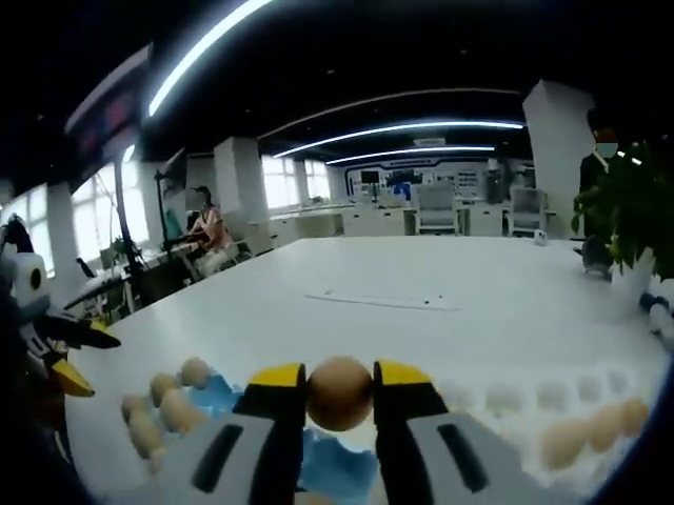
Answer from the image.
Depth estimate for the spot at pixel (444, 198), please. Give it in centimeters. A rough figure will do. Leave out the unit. 213
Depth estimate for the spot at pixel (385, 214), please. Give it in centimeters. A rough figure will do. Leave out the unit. 249
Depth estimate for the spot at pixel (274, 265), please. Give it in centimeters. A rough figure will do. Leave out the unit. 73
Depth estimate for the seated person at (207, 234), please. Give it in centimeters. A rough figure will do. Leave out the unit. 196
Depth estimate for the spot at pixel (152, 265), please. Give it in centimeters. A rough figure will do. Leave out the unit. 137
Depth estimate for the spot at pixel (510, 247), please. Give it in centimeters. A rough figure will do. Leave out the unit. 60
